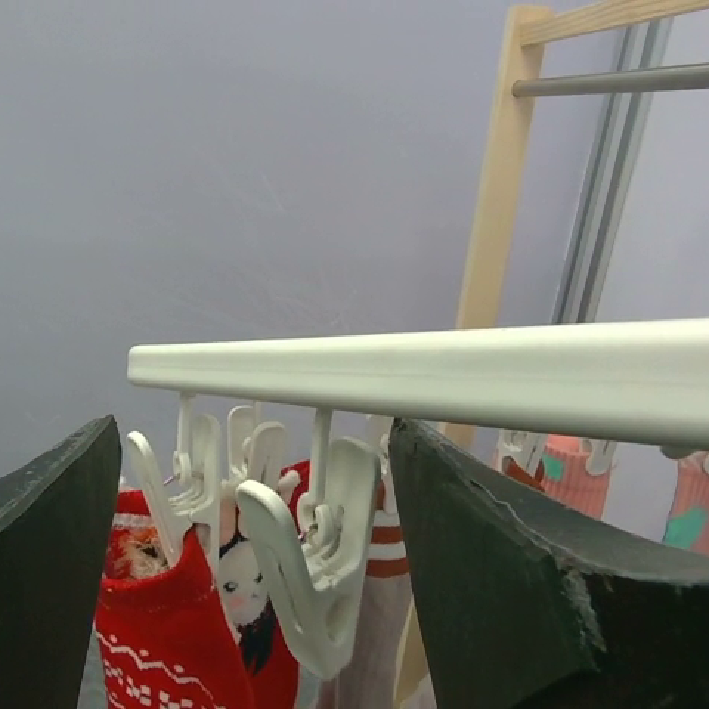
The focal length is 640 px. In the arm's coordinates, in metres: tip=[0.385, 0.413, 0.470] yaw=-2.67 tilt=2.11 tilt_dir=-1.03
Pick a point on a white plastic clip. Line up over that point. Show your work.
White plastic clip: at (318, 598)
Going straight down, the gripper lands at: (254, 428)
Offset right in the image ≈ 0.018 m
Offset up in the image ≈ -0.017 m
Image right, in the arm's axes = (cos(yaw), sin(yaw)) = (cos(-2.67), sin(-2.67)) = (-0.891, -0.454)
Image up, in the arm's axes = (-sin(yaw), cos(yaw)) = (0.454, -0.891)
Move = offset right · image right + offset up · image up = 0.018 · (-0.891, -0.454) + (-0.017) · (0.454, -0.891) = (-0.024, 0.007) m
Target = tip + move = (0.385, 0.413) + (-0.024, 0.007) = (0.361, 0.420) m
Length of the move = √((-0.024)² + 0.007²) = 0.025 m
Lined up before moving (within 0.02 m)? 0.025 ≥ 0.02, so no
